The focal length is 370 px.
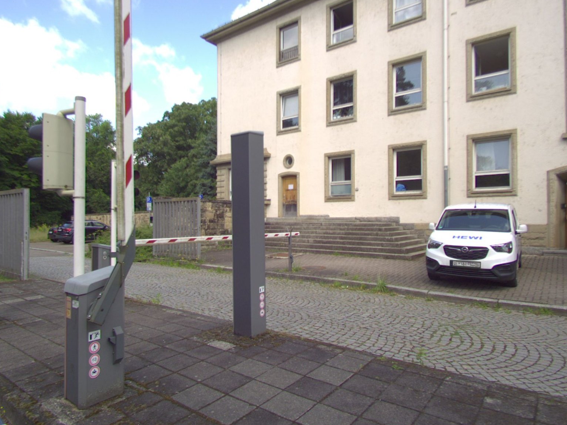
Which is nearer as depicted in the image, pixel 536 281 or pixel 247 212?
pixel 247 212

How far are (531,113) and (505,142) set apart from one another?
1133 mm

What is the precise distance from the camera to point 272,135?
63.8 feet

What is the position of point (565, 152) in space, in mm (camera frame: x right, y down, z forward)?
(9062, -1882, 12457)

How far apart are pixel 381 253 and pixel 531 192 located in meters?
5.56

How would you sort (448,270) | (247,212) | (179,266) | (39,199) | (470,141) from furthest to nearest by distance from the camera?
(39,199) → (470,141) → (179,266) → (448,270) → (247,212)

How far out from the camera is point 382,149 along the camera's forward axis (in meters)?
16.0

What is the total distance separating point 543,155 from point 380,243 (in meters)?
6.01

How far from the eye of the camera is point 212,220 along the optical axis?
16.4 m

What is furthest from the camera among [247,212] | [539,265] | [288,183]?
[288,183]

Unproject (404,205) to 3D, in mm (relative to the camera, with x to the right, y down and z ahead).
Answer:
(4933, -273, 15402)

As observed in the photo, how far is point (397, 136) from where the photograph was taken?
51.2ft

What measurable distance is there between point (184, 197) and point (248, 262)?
15.5 feet

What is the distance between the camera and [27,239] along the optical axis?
8.25 metres

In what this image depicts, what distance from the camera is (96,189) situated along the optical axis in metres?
68.8

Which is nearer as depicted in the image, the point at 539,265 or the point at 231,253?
the point at 539,265

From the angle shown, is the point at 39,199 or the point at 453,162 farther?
the point at 39,199

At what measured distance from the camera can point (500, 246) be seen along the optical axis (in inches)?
318

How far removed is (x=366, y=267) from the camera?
10.7 m

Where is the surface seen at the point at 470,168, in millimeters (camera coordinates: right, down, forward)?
(6847, -1597, 14005)

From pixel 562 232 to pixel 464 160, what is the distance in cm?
378

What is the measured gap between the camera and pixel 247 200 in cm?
385

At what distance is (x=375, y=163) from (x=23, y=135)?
174 ft
